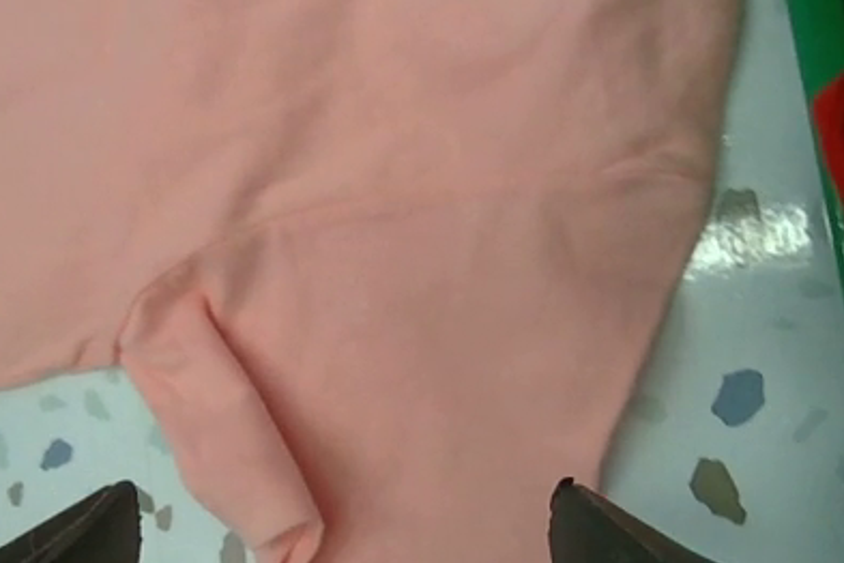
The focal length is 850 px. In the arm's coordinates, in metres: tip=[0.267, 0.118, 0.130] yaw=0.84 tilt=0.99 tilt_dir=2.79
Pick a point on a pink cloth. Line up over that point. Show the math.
Pink cloth: pixel (329, 153)
Spot straight below the gripper: (540, 469)
Gap right in the picture: about -0.068 m
Gap up in the picture: about 0.103 m
Picture right, in the arm's axes = (cos(yaw), sin(yaw)) = (cos(0.84), sin(0.84)) = (0.667, 0.745)
Picture up, in the arm's axes = (-sin(yaw), cos(yaw)) = (-0.745, 0.667)
Move = gap right * picture right + gap up * picture up = -0.068 * (0.667, 0.745) + 0.103 * (-0.745, 0.667) = (-0.122, 0.018) m
New position = tip + move = (0.267, 0.118) + (-0.122, 0.018) = (0.145, 0.136) m
Distance to move = sqrt((-0.122)^2 + 0.018^2) = 0.123 m
Lined up already (within 0.02 m)? 0.123 >= 0.02, so no
